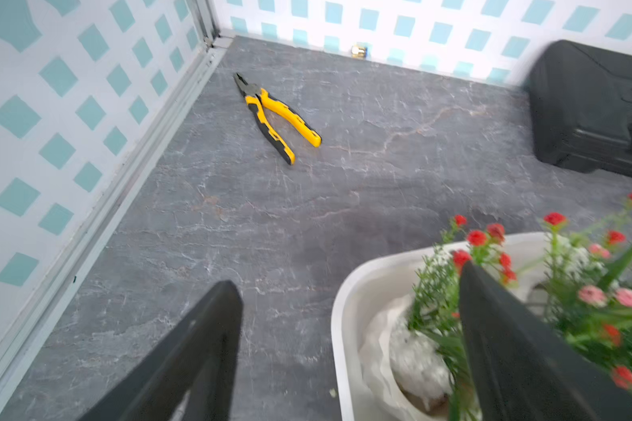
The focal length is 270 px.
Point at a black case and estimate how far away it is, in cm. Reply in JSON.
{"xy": [616, 107], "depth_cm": 37.3}
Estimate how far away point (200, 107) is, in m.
0.482
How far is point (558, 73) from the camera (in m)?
0.426
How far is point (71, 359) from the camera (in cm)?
27.3
